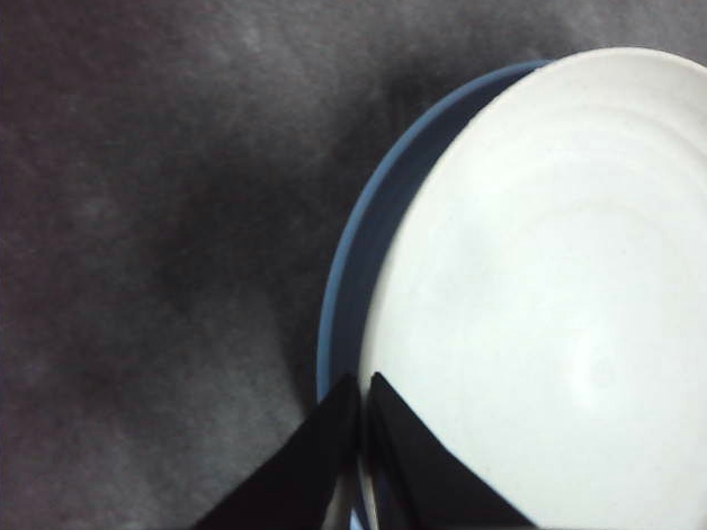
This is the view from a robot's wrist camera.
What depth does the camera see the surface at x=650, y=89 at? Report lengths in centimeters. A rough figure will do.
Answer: The surface at x=650, y=89 lies at roughly 17cm from the camera.
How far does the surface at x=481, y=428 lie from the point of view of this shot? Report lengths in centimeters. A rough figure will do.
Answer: From the lens, the surface at x=481, y=428 is about 16cm away.
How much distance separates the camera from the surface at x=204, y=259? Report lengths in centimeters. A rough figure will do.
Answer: Measured from the camera, the surface at x=204, y=259 is 16cm away.
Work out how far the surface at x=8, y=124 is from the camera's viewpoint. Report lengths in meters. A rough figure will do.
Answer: Relative to the camera, the surface at x=8, y=124 sits at a depth of 0.14m.
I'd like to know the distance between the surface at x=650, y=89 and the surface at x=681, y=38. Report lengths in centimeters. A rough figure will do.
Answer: The Euclidean distance from the surface at x=650, y=89 to the surface at x=681, y=38 measures 9cm.
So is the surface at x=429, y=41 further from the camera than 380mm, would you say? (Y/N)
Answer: N.
